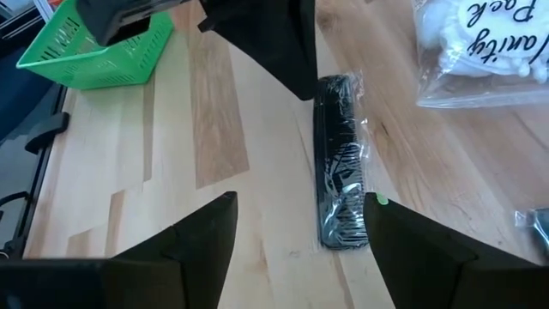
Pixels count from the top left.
Checking: how far is the spot at (383, 68) from my camera right now?
Options: 36.5 centimetres | 20.4 centimetres
20.4 centimetres
Is the spot at (496, 166) further back in the scene than the spot at (82, 122)?
Options: Yes | No
No
Does the spot at (187, 241) or the spot at (169, 45) sit farther from the camera?
Options: the spot at (187, 241) | the spot at (169, 45)
the spot at (169, 45)
Where along the depth axis is the spot at (213, 78), counting from the camera?
Options: 39.8 centimetres | 26.8 centimetres | 12.2 centimetres | 18.1 centimetres
26.8 centimetres
Say the depth of the spot at (144, 38).
Options: 29.0 centimetres | 48.5 centimetres | 81.2 centimetres
29.0 centimetres
